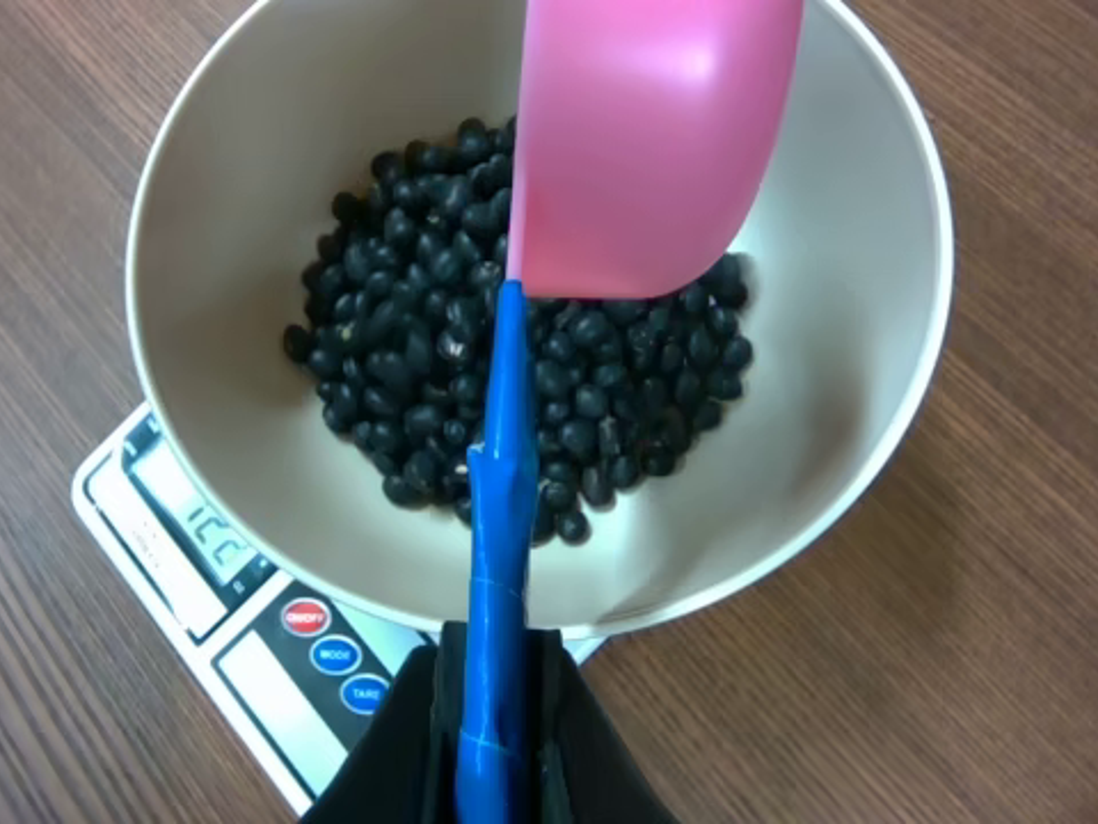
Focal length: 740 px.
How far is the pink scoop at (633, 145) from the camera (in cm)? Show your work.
Actual span ~ 3.8 cm
Endpoints: (517, 138), (770, 155)
Span in pixels = sqrt((770 - 517)**2 + (155 - 138)**2) = 254 px
Distance = focal length * actual span / span in pixels = 740 * 3.8 / 254 = 11.1 cm
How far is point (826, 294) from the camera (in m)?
0.177
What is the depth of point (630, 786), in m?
0.061
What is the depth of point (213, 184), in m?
0.176
